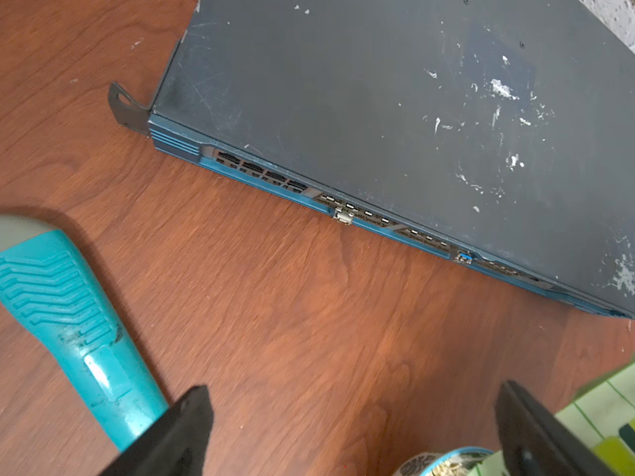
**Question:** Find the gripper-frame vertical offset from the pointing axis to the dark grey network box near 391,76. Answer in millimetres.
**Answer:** 59 millimetres up

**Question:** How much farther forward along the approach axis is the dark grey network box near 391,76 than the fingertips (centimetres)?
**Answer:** ~18.0 centimetres

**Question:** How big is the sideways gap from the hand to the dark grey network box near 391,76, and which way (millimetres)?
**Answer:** 24 millimetres right

